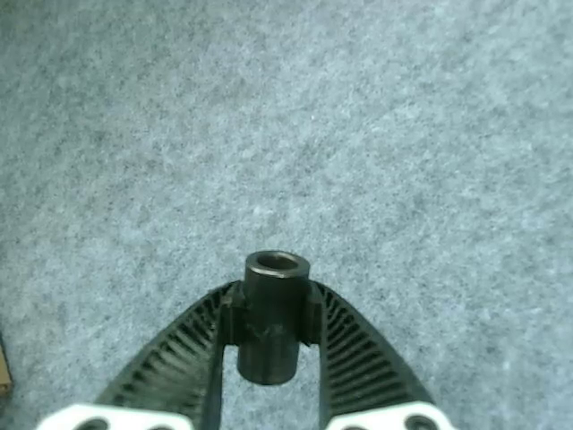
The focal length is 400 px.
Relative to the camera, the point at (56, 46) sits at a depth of 24.5 cm.
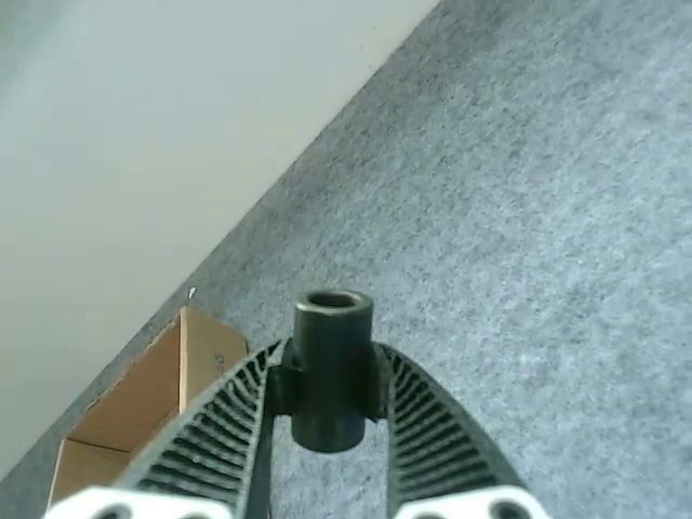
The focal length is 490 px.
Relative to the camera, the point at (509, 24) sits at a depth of 31.9 cm.
